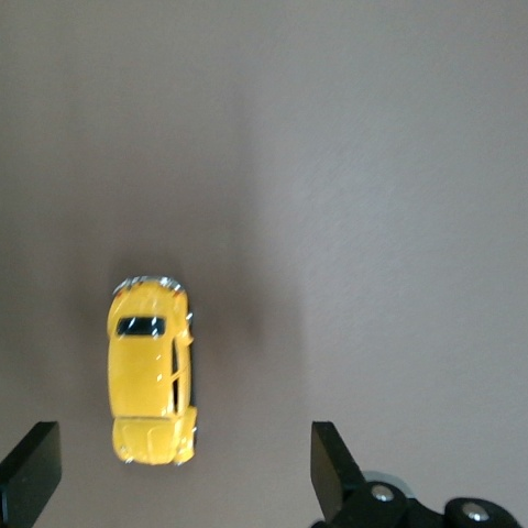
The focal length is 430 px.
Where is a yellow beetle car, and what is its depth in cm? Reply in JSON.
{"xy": [152, 407], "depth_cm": 21.8}
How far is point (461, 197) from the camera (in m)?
0.224
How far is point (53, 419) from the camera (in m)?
0.264
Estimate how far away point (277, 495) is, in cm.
25.2
